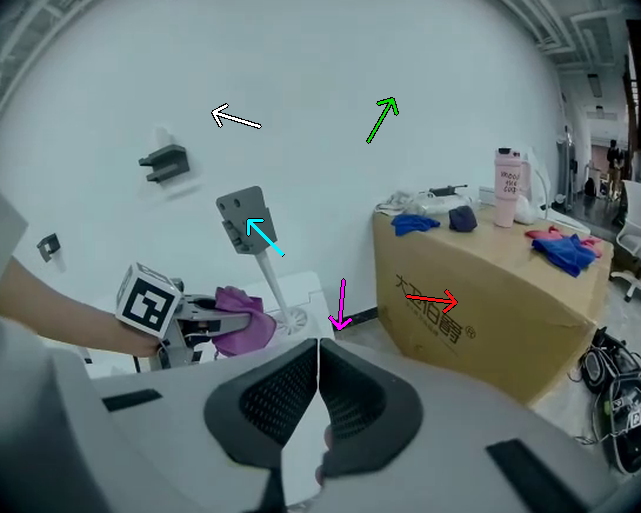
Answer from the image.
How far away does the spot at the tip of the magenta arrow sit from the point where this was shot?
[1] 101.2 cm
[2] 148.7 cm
[1]
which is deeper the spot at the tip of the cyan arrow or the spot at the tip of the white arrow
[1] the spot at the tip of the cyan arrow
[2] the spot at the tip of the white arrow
[2]
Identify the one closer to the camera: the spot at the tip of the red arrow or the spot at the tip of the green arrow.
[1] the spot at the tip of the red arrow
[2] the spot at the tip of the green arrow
[1]
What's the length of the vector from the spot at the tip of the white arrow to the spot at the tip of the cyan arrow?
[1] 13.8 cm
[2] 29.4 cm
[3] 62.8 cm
[3]
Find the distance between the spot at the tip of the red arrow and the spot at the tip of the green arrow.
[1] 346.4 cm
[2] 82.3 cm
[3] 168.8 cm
[2]
